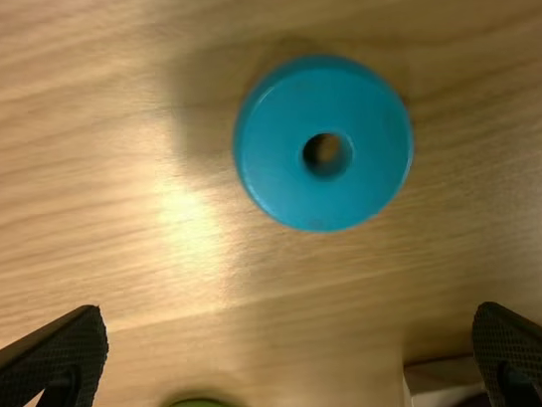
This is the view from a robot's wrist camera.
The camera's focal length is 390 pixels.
The actual distance between the spot at pixel (238, 339) and the spot at pixel (363, 170) is close to 10.4cm.
The spot at pixel (80, 213) lies at roughly 15.7cm from the camera.
Along the optical axis, the spot at pixel (238, 339) lies beyond the spot at pixel (303, 26) by 5.6cm.
A string stretched from the spot at pixel (366, 266) to the spot at pixel (486, 94) would measure 8.4cm.
